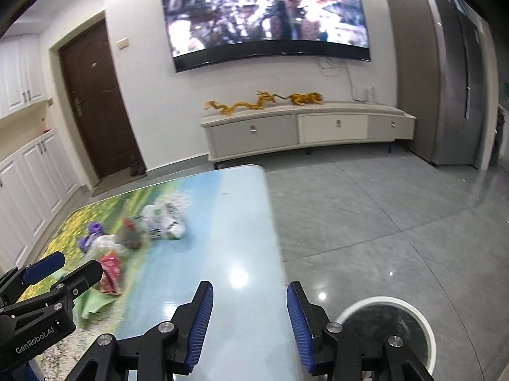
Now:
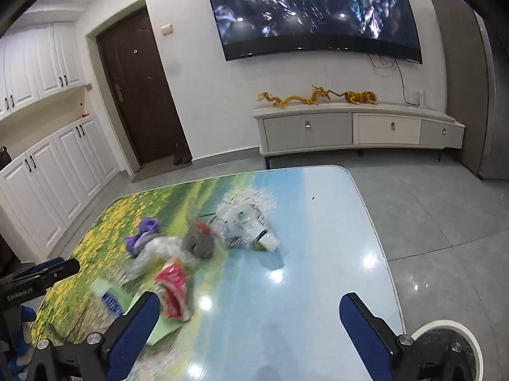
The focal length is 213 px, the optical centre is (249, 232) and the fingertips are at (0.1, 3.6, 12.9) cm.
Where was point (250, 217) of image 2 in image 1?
[164, 213]
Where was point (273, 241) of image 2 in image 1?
[180, 230]
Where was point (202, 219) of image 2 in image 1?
[136, 220]
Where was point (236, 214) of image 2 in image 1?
[153, 211]
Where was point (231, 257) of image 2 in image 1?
[153, 246]
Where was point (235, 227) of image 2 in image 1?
[155, 222]
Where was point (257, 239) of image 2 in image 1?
[168, 229]
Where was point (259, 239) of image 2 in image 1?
[170, 229]
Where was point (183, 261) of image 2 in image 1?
[118, 252]
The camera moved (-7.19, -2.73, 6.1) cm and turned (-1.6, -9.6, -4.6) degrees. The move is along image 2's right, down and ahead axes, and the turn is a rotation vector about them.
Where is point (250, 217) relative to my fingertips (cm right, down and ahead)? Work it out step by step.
Match in image 1: (164, 213)
Lens distortion: too large to triangulate
Depth by eye: about 24.7 cm
Right of the camera = (x - centre x) * depth / focal length = (250 - 249) * 24.7 / 213 = 0.1 cm
Down from the camera = (y - centre y) * depth / focal length = (217 - 232) * 24.7 / 213 = -1.7 cm
From the fingertips = (right, down, depth) - fingertips = (0.1, -1.7, 24.7) - (0.1, 3.6, 12.9) = (0.0, -5.3, 11.8) cm
Is that point where the fingertips would close? no
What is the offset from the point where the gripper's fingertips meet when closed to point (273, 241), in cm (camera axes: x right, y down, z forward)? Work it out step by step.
Match in image 1: (180, 230)
Lens distortion: small
Corrected for the turn = (180, 230) rotated by (1.6, 9.6, 4.6) degrees = (218, 220)
Shift in x = 218 - 273 = -55 px
Pixels from centre = 218 - 249 = -31 px
Depth = (focal length * move right - pixels from centre * move ahead) / shift = (213 * (-7.19) - (-31) * 6.1) / (-55) = (-1531.47 - (-189.1)) / (-55) = -1342.37 / (-55) = 24.4 cm
Right of the camera = (x - centre x) * depth / focal length = (273 - 249) * 24.4 / 213 = 2.7 cm
Down from the camera = (y - centre y) * depth / focal length = (241 - 232) * 24.4 / 213 = 1.0 cm
From the fingertips = (right, down, depth) - fingertips = (2.7, 1.0, 24.4) - (0.1, 3.6, 12.9) = (2.6, -2.6, 11.5) cm
Is that point where the fingertips would close? no
